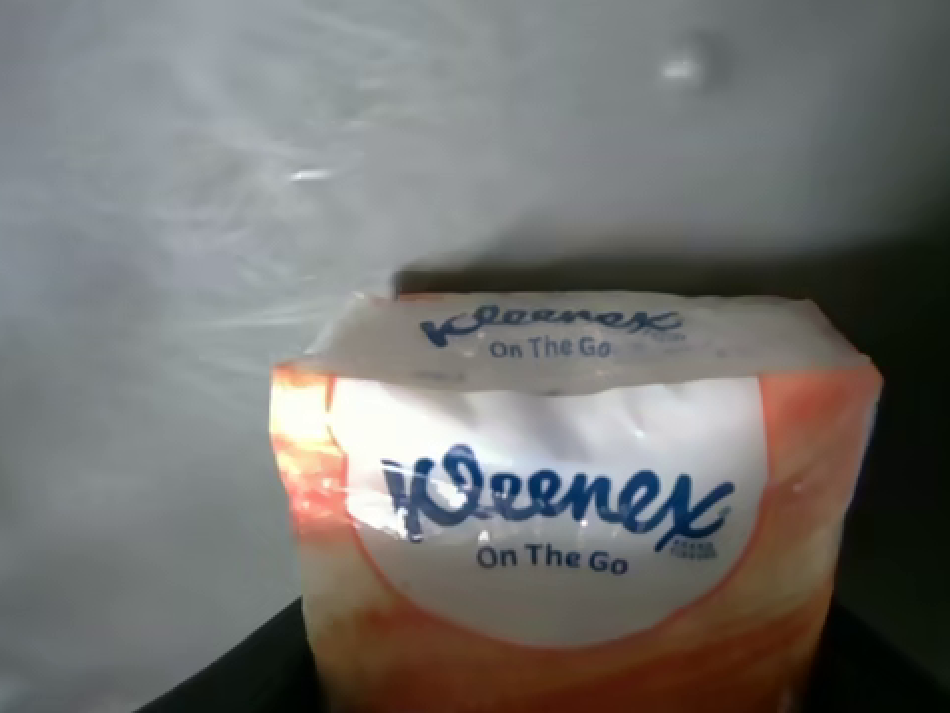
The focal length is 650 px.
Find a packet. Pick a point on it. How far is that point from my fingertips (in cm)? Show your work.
Where the fingertips would meet: pixel (553, 588), depth: about 9.5 cm
Packet: pixel (570, 457), depth: about 5.8 cm
Forward = object depth - fingertip depth = 5.8 - 9.5 = -3.7 cm
Right of the fingertips: about 0.2 cm
Down from the fingertips: about -2.5 cm
Total distance = sqrt(forward^2 + right^2 + down^2) = sqrt((-3.7)^2 + 0.2^2 + (-2.5)^2) = 4.5 cm
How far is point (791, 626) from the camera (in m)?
0.064
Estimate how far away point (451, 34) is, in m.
0.069
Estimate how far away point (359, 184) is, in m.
0.076
